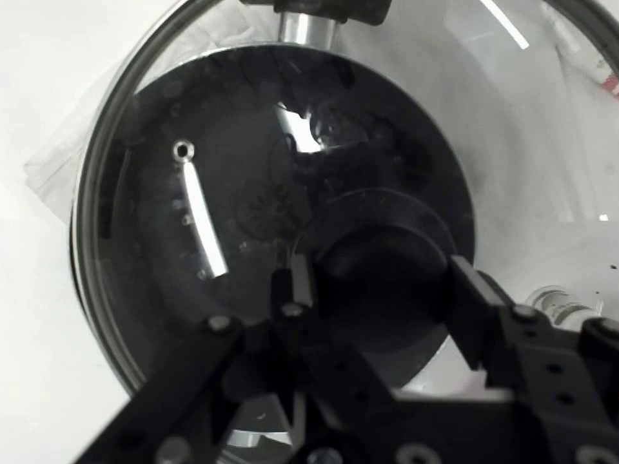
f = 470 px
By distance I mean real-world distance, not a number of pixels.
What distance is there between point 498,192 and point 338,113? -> 23.4 cm.
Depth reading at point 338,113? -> 20.3 cm.
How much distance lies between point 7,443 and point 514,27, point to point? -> 57.1 cm.
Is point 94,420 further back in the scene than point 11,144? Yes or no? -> Yes.
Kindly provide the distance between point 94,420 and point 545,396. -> 45.0 cm.
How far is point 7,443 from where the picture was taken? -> 44.0 cm.
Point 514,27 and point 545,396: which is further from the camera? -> Point 514,27.
